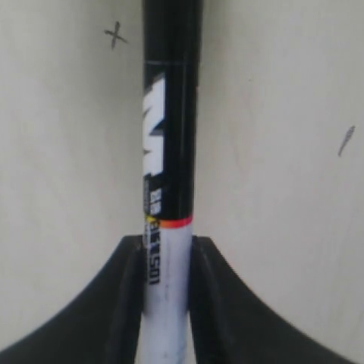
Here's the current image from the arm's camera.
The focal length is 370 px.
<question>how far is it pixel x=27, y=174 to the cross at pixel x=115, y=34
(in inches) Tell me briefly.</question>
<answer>Around 2.8 in.</answer>
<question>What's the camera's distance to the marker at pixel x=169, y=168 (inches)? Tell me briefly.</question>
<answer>Maybe 3.7 in.</answer>
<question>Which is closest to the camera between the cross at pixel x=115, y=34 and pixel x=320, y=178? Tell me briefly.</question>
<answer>Looks like the cross at pixel x=115, y=34.</answer>
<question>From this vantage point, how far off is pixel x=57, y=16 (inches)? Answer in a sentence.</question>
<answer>I'd say 5.5 in.</answer>
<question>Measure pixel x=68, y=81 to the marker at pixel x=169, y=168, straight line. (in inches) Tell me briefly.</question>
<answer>Approximately 3.1 in.</answer>
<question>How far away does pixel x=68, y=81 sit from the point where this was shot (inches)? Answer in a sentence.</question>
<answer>The depth is 5.8 in.</answer>
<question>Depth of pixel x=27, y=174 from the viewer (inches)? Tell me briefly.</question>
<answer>Roughly 6.4 in.</answer>
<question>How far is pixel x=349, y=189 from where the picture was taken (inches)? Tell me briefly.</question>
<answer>About 6.7 in.</answer>
